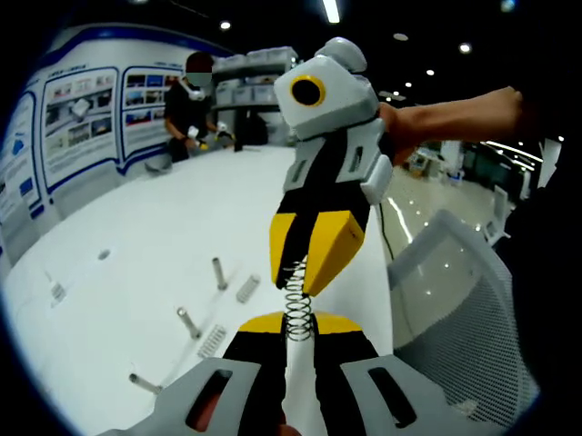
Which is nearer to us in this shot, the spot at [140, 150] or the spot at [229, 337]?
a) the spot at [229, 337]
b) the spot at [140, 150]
a
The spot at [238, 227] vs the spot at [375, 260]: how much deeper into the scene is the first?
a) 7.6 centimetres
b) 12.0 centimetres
a
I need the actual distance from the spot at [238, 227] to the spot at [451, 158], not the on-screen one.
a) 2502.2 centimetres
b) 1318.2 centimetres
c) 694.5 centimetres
c
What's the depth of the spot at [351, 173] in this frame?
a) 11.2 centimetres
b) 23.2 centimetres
a
